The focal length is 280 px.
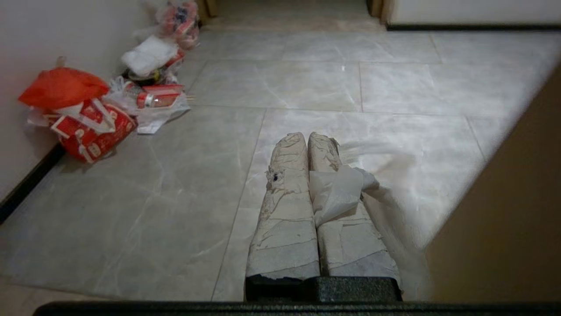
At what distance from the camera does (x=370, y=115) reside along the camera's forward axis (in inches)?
46.08

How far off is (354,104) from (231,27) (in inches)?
43.04

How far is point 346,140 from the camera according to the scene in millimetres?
1081

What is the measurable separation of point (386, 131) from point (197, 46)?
1.23m

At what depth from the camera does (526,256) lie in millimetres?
155

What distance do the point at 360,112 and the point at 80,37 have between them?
1.22 metres

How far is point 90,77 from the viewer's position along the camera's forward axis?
1.03 metres

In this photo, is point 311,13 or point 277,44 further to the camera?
point 311,13

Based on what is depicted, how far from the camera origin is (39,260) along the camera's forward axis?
81.9cm

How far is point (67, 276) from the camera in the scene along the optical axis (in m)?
0.78

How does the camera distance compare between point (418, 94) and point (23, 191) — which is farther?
point (418, 94)

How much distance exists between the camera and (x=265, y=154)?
1.04 metres

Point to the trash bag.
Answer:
[339, 193]

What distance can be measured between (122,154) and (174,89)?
36.2cm

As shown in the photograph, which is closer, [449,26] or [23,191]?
[23,191]

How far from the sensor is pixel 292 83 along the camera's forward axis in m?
1.36

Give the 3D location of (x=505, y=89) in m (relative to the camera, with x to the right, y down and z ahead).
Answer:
(0.984, -0.310, 1.237)

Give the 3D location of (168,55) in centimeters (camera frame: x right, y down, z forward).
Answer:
(-54.8, -50.2, 136.9)
